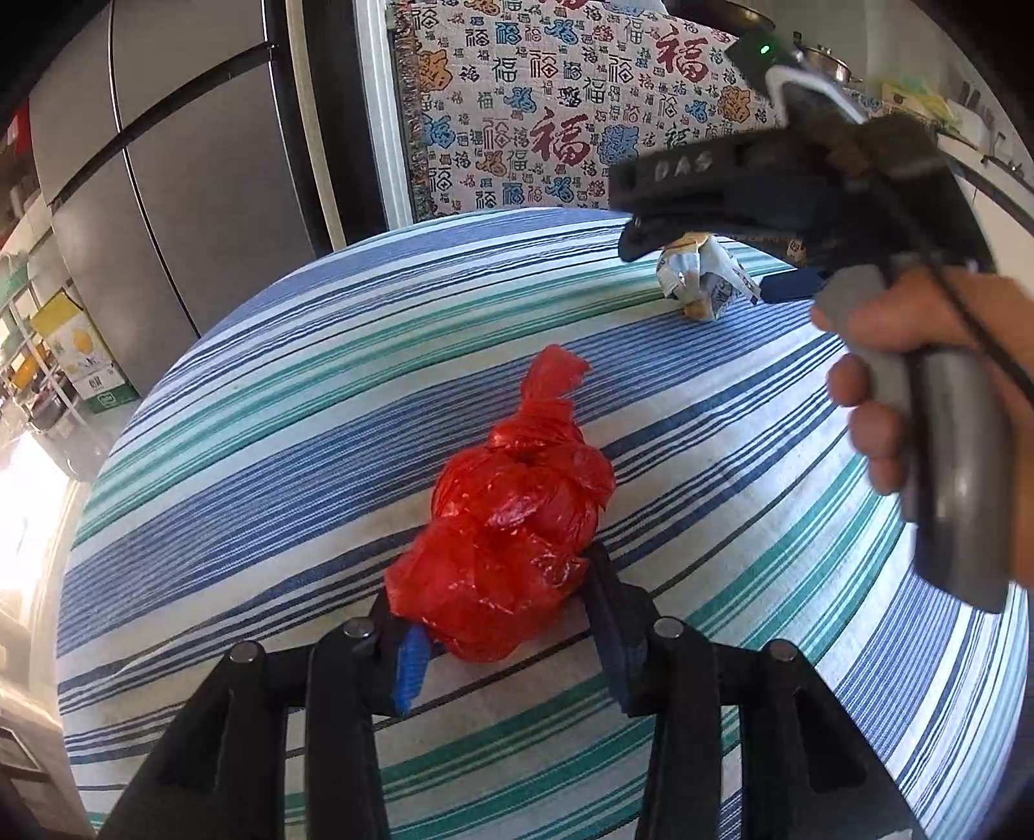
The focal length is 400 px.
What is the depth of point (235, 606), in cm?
11.4
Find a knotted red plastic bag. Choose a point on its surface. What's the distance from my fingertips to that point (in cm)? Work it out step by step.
Where the fingertips would meet: at (510, 548), depth ≈ 13.1 cm
Knotted red plastic bag: at (486, 576), depth ≈ 9.2 cm
Ahead = object depth - fingertip depth = 9.2 - 13.1 = -3.9 cm
Right of the fingertips ≈ -0.6 cm
Down from the fingertips ≈ -0.3 cm
Distance = sqrt(ahead^2 + right^2 + down^2) = sqrt((-3.9)^2 + (-0.6)^2 + (-0.3)^2) = 4.0 cm
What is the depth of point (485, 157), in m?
0.629
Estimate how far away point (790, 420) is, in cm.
16.6
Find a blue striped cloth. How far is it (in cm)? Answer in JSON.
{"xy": [253, 506], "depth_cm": 14.1}
